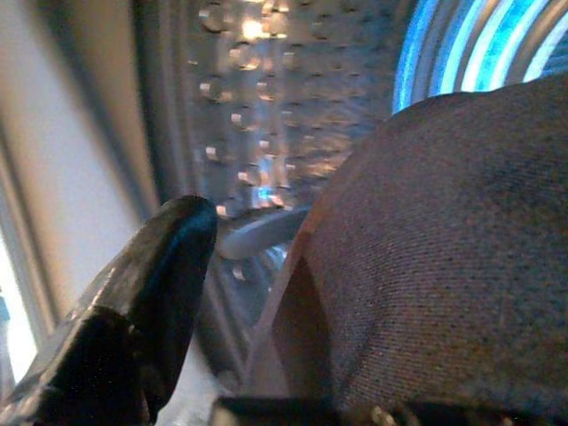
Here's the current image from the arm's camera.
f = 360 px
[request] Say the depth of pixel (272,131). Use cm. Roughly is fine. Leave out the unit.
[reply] 39
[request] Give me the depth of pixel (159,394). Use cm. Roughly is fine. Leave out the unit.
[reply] 7
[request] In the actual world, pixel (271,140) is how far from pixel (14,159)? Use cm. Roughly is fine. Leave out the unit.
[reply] 25
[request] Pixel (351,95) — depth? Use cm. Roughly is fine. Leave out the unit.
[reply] 45
